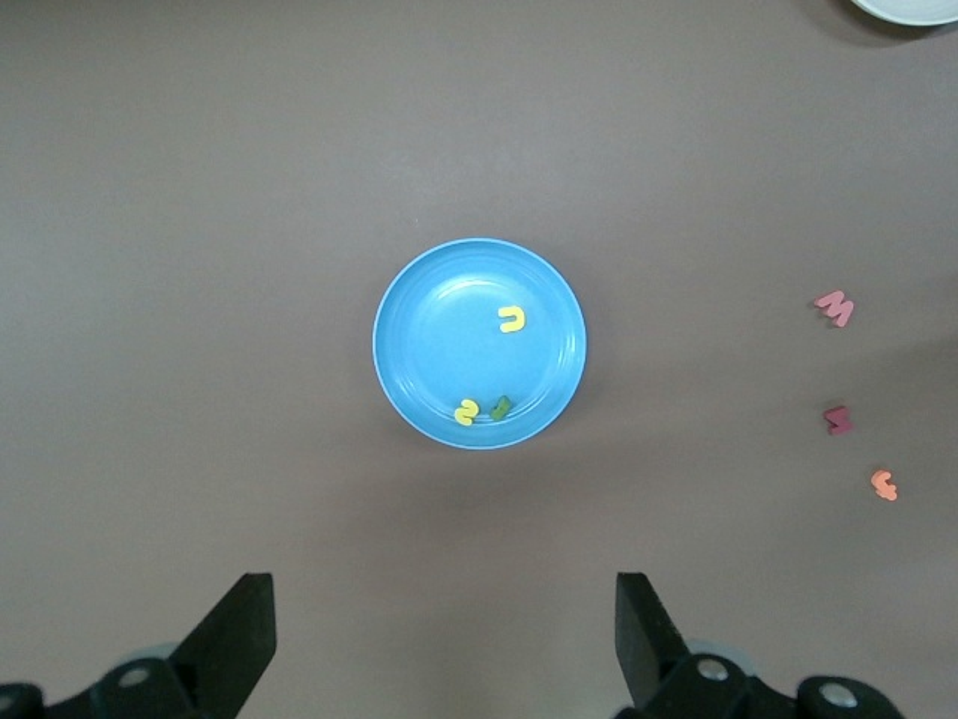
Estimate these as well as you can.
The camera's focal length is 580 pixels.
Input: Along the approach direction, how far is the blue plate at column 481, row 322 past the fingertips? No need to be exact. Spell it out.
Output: Forty centimetres.
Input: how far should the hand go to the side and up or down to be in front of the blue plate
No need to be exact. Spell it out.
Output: One centimetre right, seven centimetres up.
